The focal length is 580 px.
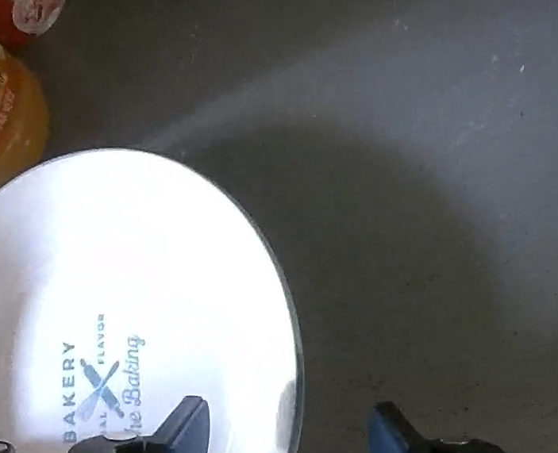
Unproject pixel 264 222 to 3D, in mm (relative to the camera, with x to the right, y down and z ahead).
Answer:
(-5, -2, 221)

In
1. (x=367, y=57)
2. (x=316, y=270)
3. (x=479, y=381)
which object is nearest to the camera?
(x=479, y=381)

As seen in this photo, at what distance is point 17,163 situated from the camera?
0.822 feet

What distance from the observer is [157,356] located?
0.182 m

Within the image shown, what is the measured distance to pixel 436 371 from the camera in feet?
0.603

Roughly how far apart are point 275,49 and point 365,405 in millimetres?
151

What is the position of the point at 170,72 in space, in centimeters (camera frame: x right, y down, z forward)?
(-4.9, -7.1, 26.0)

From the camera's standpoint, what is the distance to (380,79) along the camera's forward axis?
0.226m

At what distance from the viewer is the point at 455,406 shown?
179mm

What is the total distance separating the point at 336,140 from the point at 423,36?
2.29 inches

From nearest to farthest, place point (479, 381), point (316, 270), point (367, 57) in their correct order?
point (479, 381)
point (316, 270)
point (367, 57)

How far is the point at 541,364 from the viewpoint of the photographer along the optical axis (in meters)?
0.174

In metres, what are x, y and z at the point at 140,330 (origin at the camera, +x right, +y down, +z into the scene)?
(-0.045, 0.034, 0.187)

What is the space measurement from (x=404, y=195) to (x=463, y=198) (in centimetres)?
2.1

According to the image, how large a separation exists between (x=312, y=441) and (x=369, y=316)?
4.7 cm

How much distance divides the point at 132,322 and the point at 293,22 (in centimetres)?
14.6

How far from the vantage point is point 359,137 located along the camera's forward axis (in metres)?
0.221

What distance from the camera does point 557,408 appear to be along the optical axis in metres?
0.168

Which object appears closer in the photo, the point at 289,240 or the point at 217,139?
the point at 289,240

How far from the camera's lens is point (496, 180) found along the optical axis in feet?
0.654

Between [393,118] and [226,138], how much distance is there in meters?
0.068

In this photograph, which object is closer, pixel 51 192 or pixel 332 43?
pixel 51 192

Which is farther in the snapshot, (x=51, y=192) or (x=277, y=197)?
(x=277, y=197)
